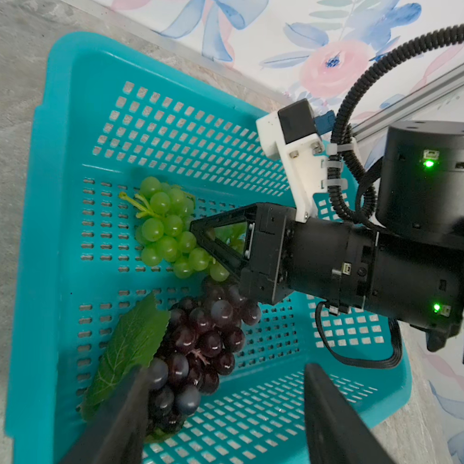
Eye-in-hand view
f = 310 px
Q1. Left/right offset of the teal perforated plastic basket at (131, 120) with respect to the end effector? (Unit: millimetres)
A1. 78 mm left

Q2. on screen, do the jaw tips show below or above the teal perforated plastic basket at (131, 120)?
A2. below

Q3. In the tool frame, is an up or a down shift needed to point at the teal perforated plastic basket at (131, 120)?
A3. up

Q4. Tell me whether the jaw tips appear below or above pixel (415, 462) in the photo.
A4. above

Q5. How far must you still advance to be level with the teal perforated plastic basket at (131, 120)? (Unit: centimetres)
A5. around 18.7 cm

